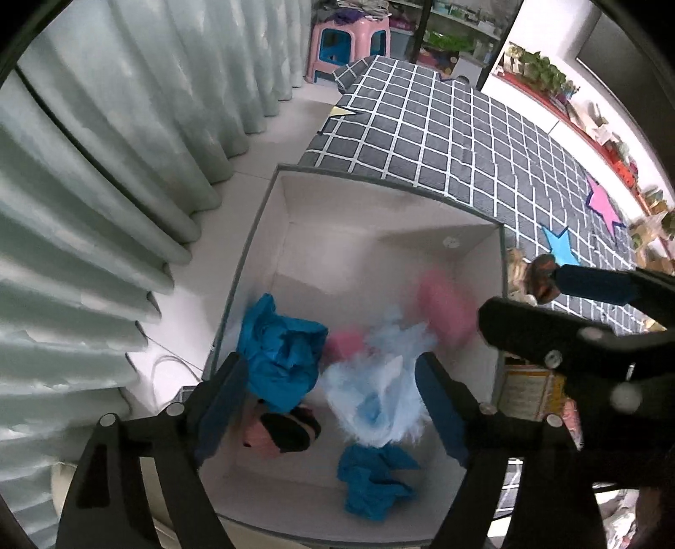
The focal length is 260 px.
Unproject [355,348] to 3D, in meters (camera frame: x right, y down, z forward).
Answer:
(0.019, 0.048, 0.204)

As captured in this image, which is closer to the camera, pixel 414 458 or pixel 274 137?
pixel 414 458

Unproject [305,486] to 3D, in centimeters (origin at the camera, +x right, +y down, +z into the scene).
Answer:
(-2.6, 19.8, 20.4)

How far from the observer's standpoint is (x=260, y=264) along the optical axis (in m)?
0.21

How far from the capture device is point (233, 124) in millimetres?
779

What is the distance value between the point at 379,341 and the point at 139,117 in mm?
703

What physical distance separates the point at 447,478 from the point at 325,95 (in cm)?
149.3

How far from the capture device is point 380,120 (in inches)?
12.98

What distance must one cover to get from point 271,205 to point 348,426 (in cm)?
17.4

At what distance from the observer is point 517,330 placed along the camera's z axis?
6.8 cm

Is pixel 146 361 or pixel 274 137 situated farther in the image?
pixel 274 137

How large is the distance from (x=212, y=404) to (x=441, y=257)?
266 mm

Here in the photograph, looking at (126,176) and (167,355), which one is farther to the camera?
(167,355)

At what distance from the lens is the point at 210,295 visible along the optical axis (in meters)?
0.82

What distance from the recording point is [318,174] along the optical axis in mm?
194

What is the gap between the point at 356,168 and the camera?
30.4cm

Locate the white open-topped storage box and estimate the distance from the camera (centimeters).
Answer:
[380, 237], 27.2 centimeters

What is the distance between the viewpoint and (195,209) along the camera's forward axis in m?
0.85

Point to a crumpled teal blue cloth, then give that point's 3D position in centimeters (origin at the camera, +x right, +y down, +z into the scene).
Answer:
(279,359), at (-3.9, 5.4, 18.8)
